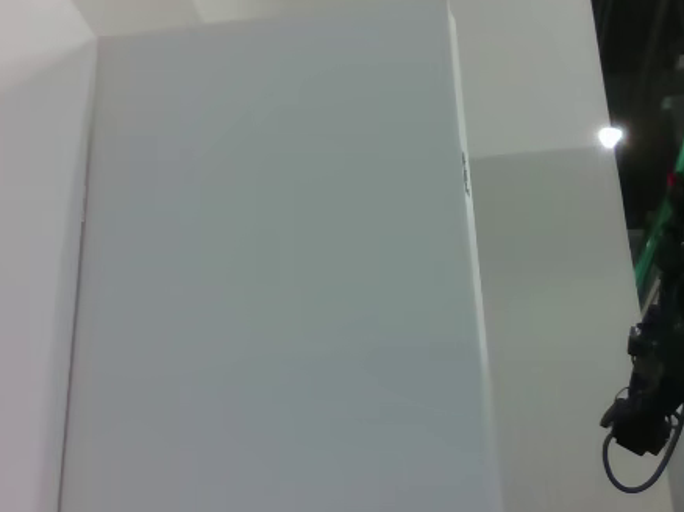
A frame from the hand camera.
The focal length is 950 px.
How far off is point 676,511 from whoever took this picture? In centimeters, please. 177.4cm.
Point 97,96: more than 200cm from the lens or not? No.
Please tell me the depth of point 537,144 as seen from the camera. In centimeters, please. 208.2cm.
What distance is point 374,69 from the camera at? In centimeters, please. 100.1cm.
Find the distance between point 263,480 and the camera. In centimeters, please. 84.7cm.
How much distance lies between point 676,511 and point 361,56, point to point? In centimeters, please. 119.5cm.
